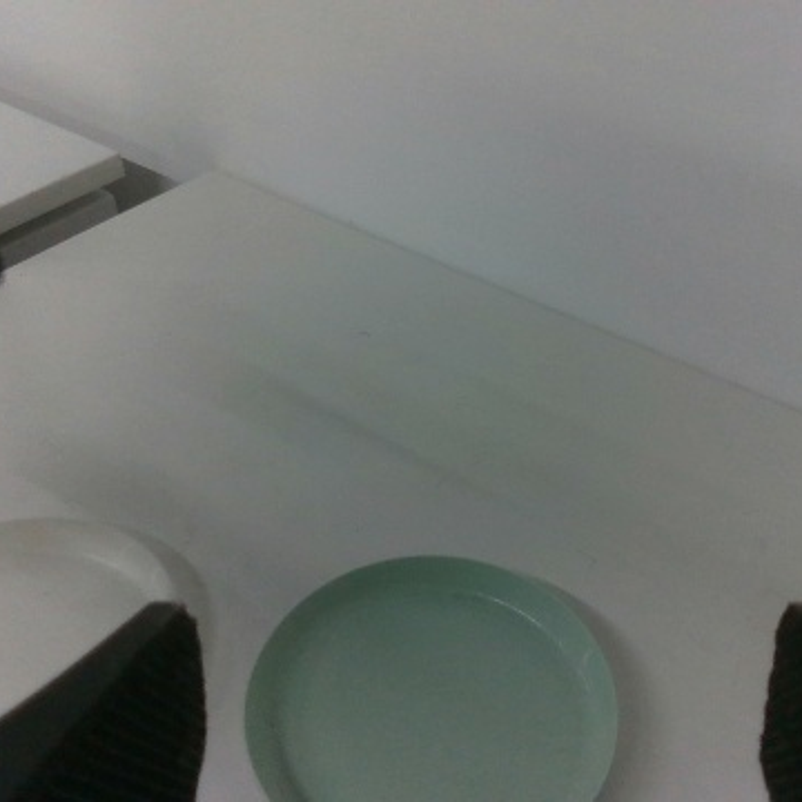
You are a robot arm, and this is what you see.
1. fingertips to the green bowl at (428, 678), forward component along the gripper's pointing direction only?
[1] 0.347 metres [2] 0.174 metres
[1]
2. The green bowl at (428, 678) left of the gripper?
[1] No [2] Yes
[2]
